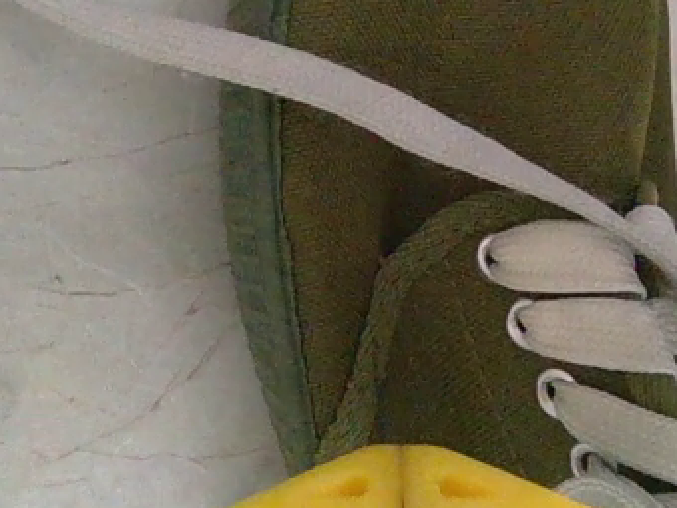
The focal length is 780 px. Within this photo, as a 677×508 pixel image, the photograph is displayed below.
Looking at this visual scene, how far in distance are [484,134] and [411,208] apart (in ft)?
0.057

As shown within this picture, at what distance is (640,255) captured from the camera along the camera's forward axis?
12.2 centimetres

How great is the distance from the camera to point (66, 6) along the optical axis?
13.4 cm

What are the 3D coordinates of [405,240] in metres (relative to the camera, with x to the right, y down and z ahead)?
(0.011, -0.002, 0.130)

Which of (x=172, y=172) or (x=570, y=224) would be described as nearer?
(x=570, y=224)

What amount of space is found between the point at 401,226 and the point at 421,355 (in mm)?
22

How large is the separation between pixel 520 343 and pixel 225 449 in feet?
0.218

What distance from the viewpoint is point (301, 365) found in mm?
126

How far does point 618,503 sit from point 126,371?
0.286ft

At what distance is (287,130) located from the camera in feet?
0.397

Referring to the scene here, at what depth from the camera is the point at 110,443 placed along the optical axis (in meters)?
0.147

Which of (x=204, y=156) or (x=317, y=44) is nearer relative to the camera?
(x=317, y=44)

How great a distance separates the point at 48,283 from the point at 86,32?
0.043 meters

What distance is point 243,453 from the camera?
160 mm

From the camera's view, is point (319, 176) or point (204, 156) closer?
point (319, 176)

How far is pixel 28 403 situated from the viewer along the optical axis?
0.139 metres

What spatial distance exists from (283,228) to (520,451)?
0.165 ft

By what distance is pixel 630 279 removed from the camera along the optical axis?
11.6cm

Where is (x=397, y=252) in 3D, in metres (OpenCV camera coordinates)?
(0.010, 0.000, 0.130)

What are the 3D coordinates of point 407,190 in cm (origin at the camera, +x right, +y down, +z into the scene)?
(1.2, -1.1, 13.0)

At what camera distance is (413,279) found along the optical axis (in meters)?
0.130
